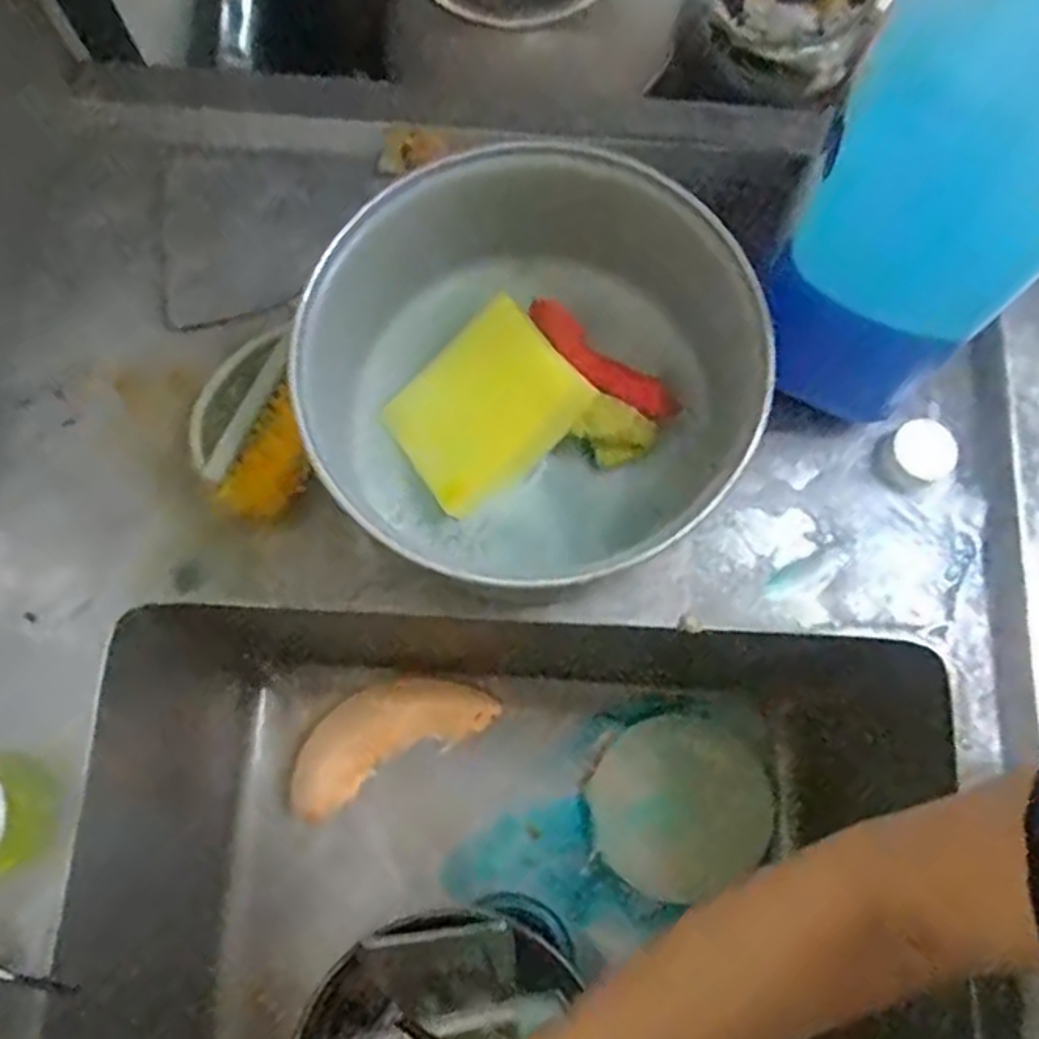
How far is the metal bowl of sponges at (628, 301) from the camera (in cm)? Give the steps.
Opposite edges: (288, 366), (773, 366)
True size ≈ 28.1 cm
Size in the image = 773 - 288 = 485 px
Focal length ≈ 870 px
Distance from the camera = focal length * true size / size in the image = 870 * 28.1 / 485 = 50.4 cm
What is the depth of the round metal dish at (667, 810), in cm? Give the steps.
Opposite edges: (678, 713), (678, 905)
True size ≈ 17.8 cm
Size in the image = 905 - 713 = 192 px
Distance from the camera = focal length * true size / size in the image = 870 * 17.8 / 192 = 80.7 cm
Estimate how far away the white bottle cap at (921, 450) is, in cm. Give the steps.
Opposite edges: (892, 450), (958, 450)
True size ≈ 4.3 cm
Size in the image = 958 - 892 = 66 px
Distance from the camera = focal length * true size / size in the image = 870 * 4.3 / 66 = 56.7 cm
